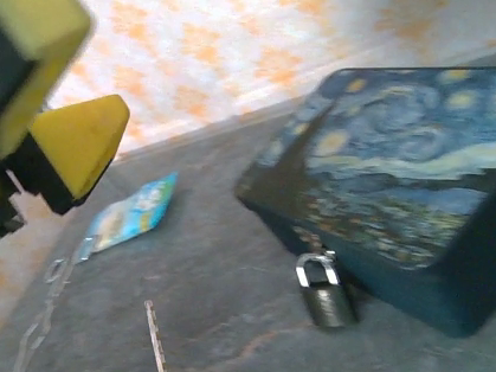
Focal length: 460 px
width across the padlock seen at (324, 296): 0.028 m
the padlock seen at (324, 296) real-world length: 0.054 m
